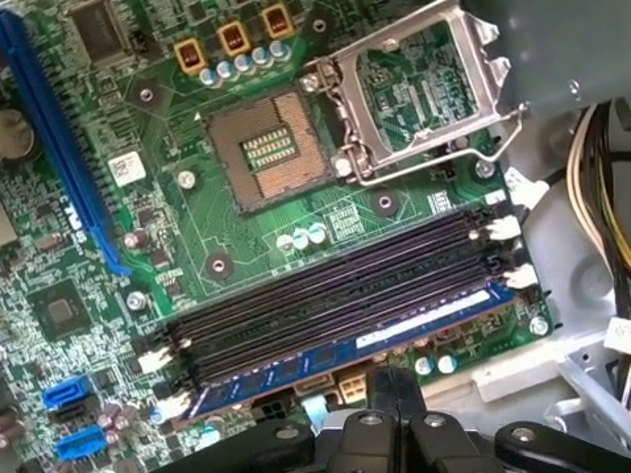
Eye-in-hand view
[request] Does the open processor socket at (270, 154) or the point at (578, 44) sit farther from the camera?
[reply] the open processor socket at (270, 154)
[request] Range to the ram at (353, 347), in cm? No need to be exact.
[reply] 20 centimeters
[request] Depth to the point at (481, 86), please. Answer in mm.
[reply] 183 millimeters
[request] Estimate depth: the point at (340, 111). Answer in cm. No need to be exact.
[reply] 20 centimeters
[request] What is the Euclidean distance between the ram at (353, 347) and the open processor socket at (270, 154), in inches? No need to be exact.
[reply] 3 inches
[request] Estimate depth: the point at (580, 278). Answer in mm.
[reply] 224 millimeters
